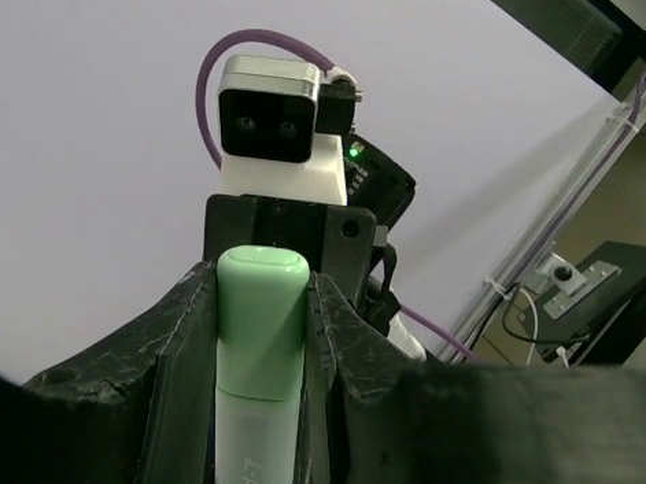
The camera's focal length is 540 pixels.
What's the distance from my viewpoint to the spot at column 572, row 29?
About 107.6 in.
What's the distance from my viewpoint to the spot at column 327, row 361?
About 3.4 in.
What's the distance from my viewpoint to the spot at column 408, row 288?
About 33.0 in.
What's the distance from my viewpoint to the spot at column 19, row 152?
About 27.5 in.
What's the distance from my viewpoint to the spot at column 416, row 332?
About 33.7 in.
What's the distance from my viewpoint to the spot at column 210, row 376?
About 4.8 in.
